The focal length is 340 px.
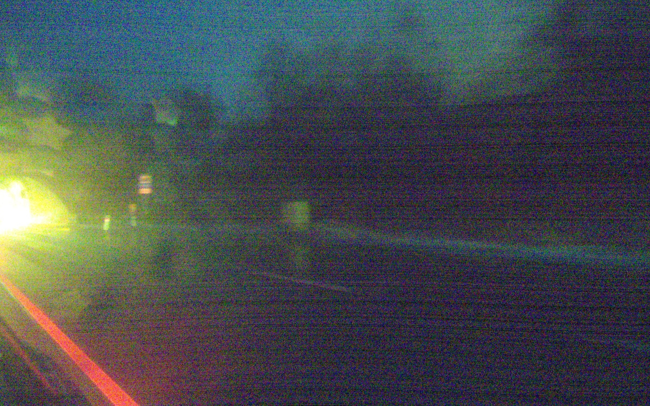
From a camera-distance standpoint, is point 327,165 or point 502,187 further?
point 327,165

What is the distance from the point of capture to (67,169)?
120 feet

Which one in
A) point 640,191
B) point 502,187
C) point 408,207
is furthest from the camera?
point 408,207

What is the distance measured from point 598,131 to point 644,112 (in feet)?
3.76

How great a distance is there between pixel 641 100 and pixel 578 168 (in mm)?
2565

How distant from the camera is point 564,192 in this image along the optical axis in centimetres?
1157

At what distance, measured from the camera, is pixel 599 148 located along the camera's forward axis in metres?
11.0

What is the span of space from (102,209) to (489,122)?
29.4 m

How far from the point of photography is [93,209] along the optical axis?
1107 inches

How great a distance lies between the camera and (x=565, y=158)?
38.8 ft

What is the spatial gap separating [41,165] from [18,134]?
20.7 feet

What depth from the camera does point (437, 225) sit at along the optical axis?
13.2 meters

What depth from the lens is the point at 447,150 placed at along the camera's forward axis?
14.4m

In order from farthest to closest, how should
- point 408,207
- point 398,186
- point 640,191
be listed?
1. point 398,186
2. point 408,207
3. point 640,191

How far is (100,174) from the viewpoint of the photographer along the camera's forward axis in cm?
3076

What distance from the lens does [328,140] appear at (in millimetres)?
20415

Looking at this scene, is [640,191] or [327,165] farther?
[327,165]

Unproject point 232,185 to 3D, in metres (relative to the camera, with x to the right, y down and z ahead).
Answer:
(-7.21, -1.27, 27.78)

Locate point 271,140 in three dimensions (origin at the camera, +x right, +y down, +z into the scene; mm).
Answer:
(-3061, -3696, 21091)

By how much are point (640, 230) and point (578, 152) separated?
15.9ft

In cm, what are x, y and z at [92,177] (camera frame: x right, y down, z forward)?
(-2374, -247, 3533)

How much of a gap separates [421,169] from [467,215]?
380cm
